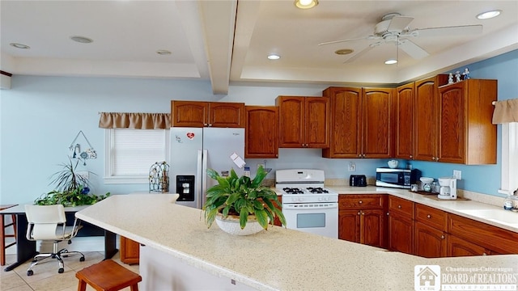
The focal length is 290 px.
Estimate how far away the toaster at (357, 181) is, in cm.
450.0
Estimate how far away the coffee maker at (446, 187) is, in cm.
343.2
